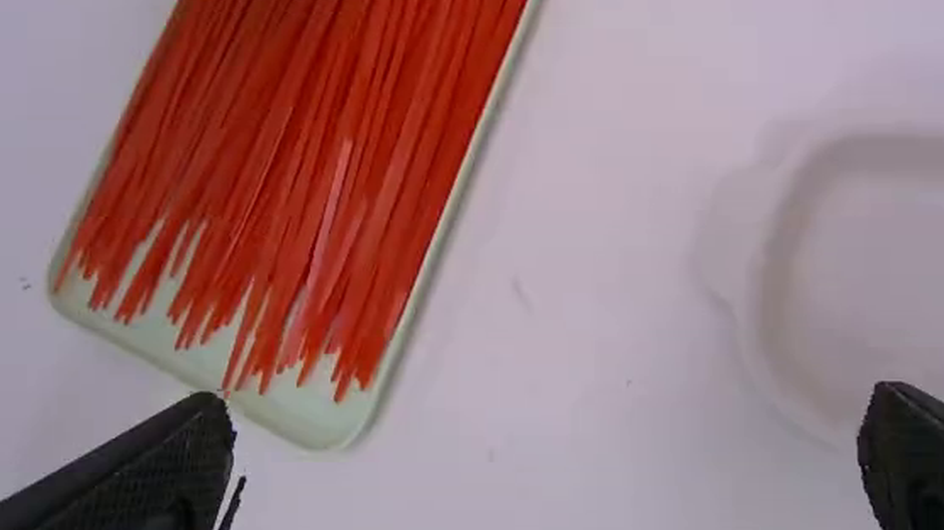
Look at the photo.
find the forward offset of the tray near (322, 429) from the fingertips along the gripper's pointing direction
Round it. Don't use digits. Eight inches
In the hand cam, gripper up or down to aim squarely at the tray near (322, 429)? Down
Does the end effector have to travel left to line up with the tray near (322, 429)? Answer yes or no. Yes
